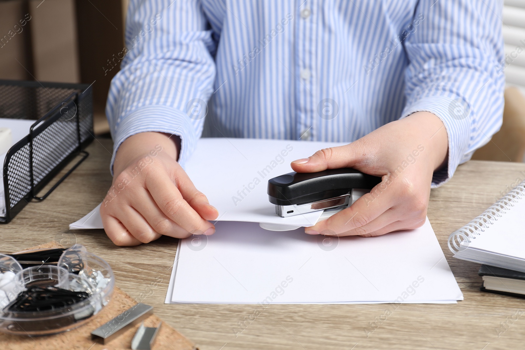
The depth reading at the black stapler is 53.9 centimeters.
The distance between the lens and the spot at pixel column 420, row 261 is 52.7 centimeters.
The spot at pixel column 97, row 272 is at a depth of 49.2 centimeters.
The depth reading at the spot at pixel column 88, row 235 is 57.1 centimeters.
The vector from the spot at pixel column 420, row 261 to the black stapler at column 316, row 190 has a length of 10.3 centimeters.
